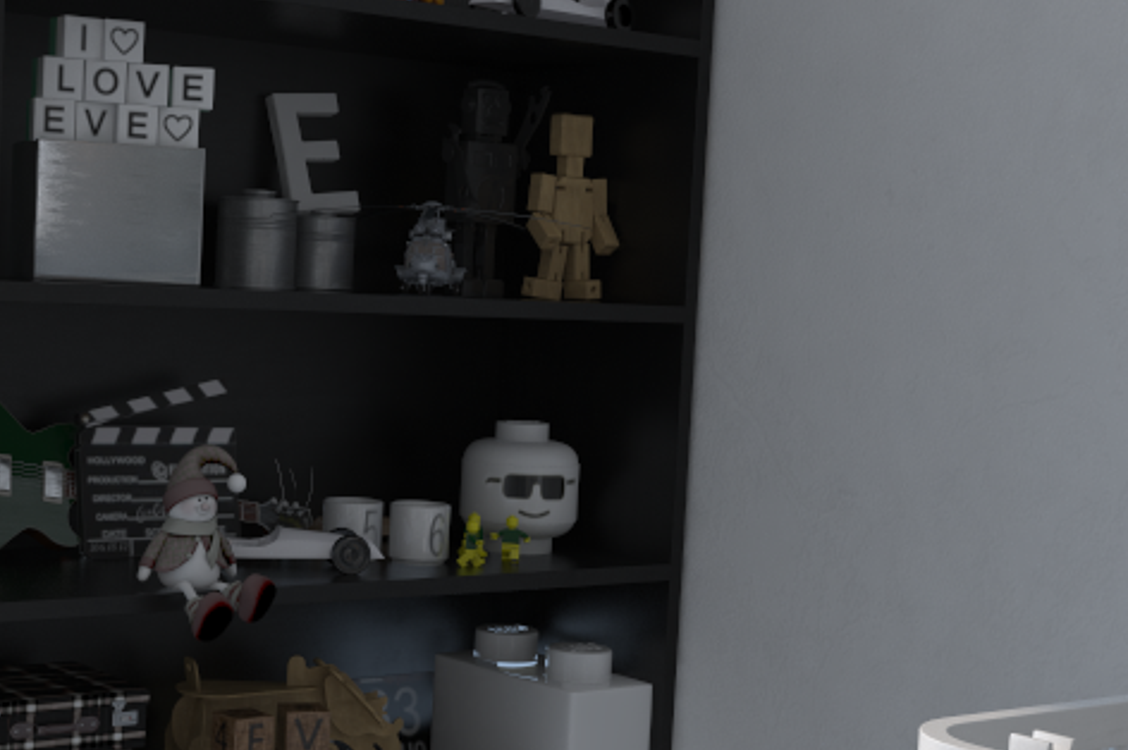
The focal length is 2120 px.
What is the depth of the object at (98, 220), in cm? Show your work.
Opposite edges: (15, 211), (204, 211)
Real size: about 19.0 cm
Apparent size = 204 - 15 = 189 px
Depth = focal length * real size / apparent size = 2120 * 19.0 / 189 = 213.1 cm
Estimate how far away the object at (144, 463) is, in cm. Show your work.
Opposite edges: (135, 396), (135, 558)
Real size: about 18.2 cm
Apparent size = 558 - 396 = 162 px
Depth = focal length * real size / apparent size = 2120 * 18.2 / 162 = 238.2 cm
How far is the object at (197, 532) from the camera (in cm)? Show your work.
Opposite edges: (206, 444), (206, 642)
Real size: about 19.7 cm
Apparent size = 642 - 444 = 198 px
Depth = focal length * real size / apparent size = 2120 * 19.7 / 198 = 210.9 cm
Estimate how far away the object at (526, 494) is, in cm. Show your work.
Opposite edges: (525, 420), (525, 556)
Real size: about 16.3 cm
Apparent size = 556 - 420 = 136 px
Depth = focal length * real size / apparent size = 2120 * 16.3 / 136 = 254.1 cm
